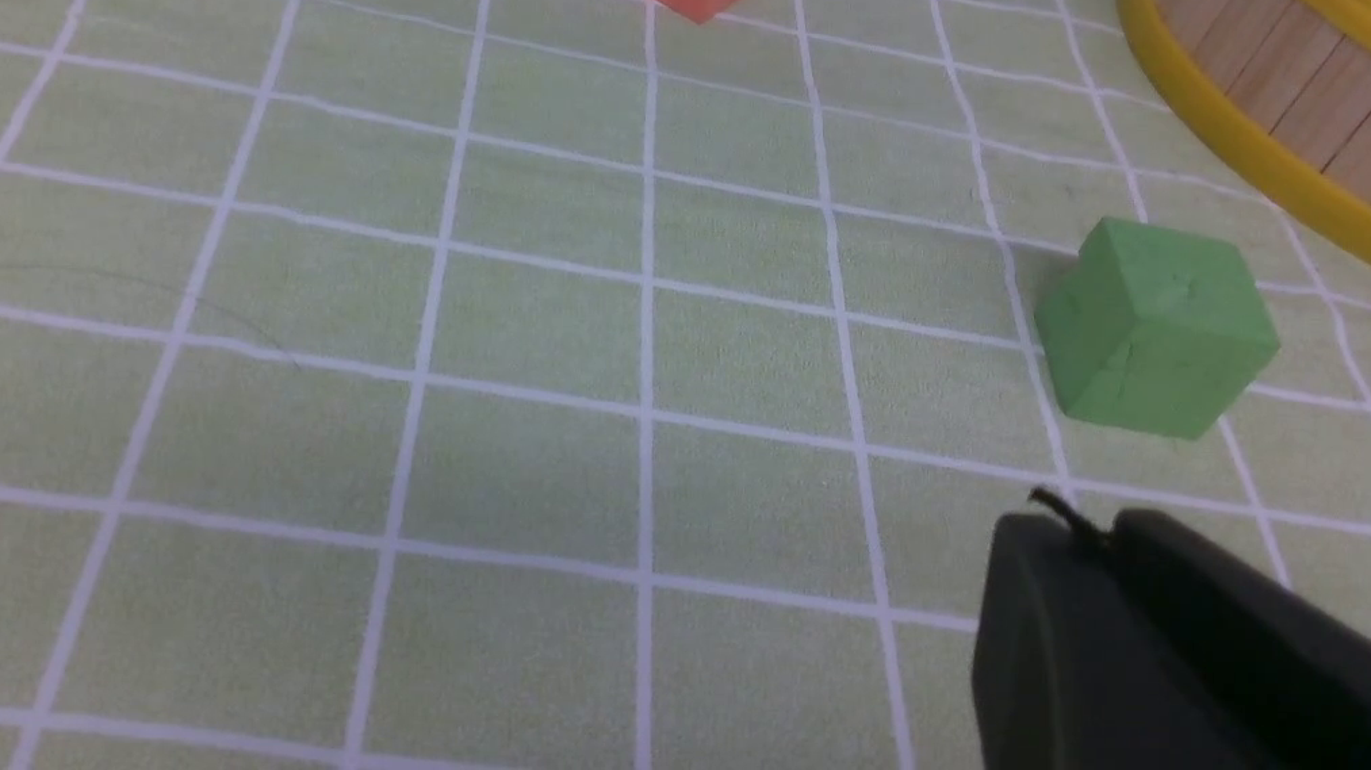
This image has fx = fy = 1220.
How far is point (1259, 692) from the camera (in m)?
0.088
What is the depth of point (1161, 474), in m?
0.281
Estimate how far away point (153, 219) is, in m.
0.262
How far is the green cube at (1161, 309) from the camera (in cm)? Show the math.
Real size ≈ 4.8 cm
Edge pixels: (1135, 431), (1178, 230)
Apparent size = √((1178 − 1135)² + (431 − 230)²) = 206 px
Distance = focal length × real size ÷ apparent size = 1220 × 4.8 ÷ 206 = 28.4 cm
